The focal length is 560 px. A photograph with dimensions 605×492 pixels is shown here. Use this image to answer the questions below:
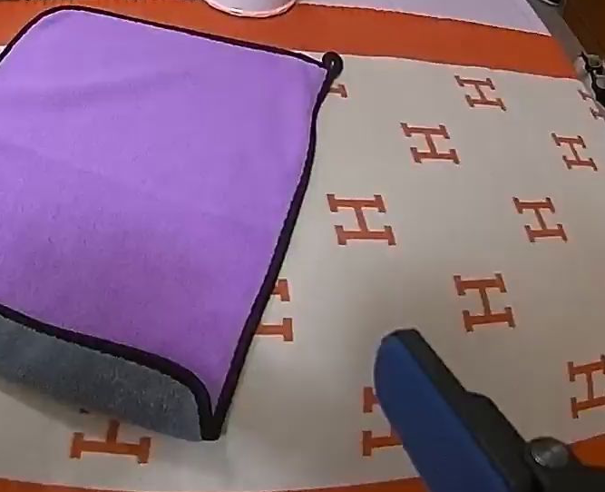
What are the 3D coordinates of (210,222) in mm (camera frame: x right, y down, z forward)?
(-64, -16, 385)

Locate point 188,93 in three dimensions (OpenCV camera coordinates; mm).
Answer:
(-93, -126, 441)

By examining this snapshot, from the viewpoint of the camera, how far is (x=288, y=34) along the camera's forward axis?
0.517 metres

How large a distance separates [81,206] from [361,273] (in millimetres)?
205

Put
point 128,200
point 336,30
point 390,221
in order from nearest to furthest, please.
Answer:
point 128,200, point 390,221, point 336,30

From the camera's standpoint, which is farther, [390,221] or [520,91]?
[520,91]

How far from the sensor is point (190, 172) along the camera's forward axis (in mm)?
403

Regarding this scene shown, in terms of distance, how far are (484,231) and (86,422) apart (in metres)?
0.328

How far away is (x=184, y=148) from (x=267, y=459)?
0.235 metres

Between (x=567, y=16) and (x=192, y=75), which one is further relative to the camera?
(x=567, y=16)

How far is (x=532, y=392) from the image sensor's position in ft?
1.242

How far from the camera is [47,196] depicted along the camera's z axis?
0.364 metres

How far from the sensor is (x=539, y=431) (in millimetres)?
365

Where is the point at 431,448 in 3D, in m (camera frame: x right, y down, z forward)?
(0.028, 0.040, 0.105)

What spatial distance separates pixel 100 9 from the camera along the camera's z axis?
488mm

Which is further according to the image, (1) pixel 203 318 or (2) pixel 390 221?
(2) pixel 390 221

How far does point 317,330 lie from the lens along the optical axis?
36.7 centimetres

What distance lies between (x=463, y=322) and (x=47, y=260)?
0.295m

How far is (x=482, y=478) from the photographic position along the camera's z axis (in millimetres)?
87

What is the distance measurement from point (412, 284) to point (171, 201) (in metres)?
0.185

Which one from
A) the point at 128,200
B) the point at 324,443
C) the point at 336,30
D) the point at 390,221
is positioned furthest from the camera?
the point at 336,30

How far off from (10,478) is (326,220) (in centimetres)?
27.7

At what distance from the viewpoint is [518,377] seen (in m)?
0.382
